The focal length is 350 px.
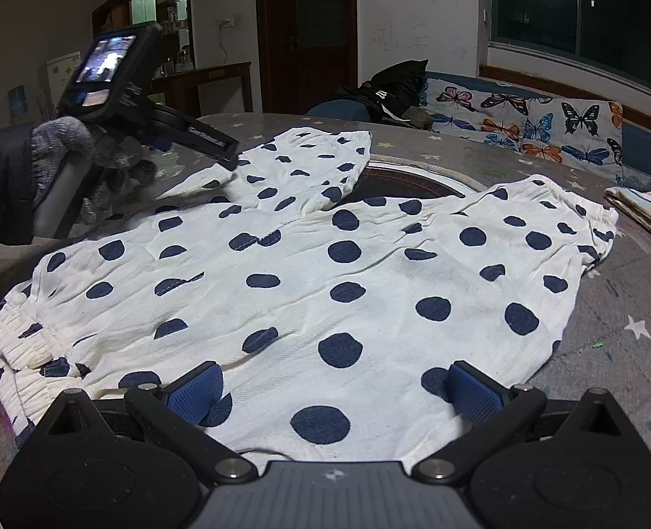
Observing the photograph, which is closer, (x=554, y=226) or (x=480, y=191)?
(x=554, y=226)

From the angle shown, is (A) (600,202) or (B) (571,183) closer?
(A) (600,202)

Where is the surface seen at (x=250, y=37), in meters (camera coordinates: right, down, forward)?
(-0.624, -1.873, 2.364)

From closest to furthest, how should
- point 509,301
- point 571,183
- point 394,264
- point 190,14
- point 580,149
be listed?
point 509,301
point 394,264
point 571,183
point 580,149
point 190,14

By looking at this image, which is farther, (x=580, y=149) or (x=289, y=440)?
(x=580, y=149)

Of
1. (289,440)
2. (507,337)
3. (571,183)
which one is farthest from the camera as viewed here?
(571,183)

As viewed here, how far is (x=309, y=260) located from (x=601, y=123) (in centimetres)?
189.4

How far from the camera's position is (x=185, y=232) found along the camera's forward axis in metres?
0.26

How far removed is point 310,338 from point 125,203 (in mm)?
271

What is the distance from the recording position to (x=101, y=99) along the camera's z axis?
0.669 ft

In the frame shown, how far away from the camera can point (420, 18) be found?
169.5cm

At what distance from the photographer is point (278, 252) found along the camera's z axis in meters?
0.24

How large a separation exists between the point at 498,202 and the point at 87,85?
38.4cm

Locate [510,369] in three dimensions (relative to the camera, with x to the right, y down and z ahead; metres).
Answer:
(0.091, 0.051, 0.148)

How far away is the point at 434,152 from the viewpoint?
45.2cm

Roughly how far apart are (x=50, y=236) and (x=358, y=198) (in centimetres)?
29.0

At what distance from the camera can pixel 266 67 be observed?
2455 millimetres

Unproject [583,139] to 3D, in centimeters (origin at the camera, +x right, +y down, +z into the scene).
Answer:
(130.7, -66.5, 133.1)

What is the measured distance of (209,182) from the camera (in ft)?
1.18

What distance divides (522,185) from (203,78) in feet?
8.46

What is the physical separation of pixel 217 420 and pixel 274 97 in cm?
290.5

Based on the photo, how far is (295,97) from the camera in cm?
269.0

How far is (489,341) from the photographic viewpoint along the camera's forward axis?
164mm
